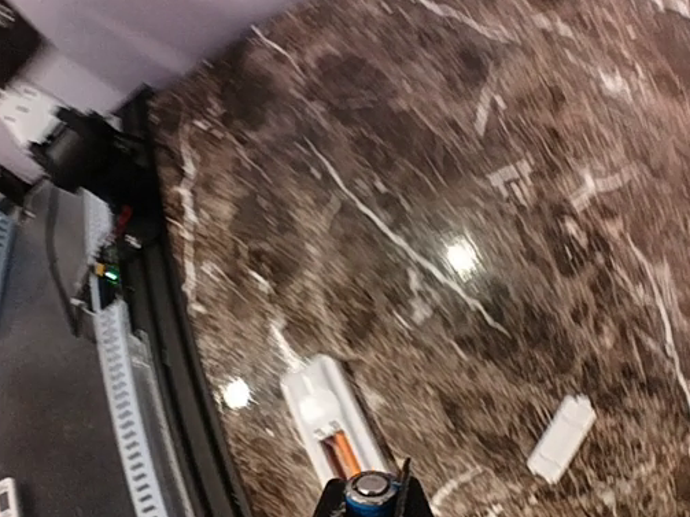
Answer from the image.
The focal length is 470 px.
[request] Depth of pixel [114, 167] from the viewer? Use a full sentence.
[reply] Along the camera's viewing axis, pixel [114, 167] is 49 cm out.
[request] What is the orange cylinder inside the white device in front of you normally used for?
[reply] Supplying electrical power
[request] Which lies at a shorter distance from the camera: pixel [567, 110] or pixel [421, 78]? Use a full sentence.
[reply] Of pixel [567, 110] and pixel [421, 78], the one in front from the camera's view is pixel [567, 110].
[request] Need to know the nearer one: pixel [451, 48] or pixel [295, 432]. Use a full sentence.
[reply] Measured from the camera, the closer of pixel [451, 48] and pixel [295, 432] is pixel [295, 432].
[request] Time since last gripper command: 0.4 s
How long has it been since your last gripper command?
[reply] 0.4 s
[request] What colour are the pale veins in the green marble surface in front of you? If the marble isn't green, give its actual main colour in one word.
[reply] Brown
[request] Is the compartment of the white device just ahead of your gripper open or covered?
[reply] Open
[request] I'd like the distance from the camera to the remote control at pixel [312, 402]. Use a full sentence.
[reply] The range from the camera to the remote control at pixel [312, 402] is 34 cm.
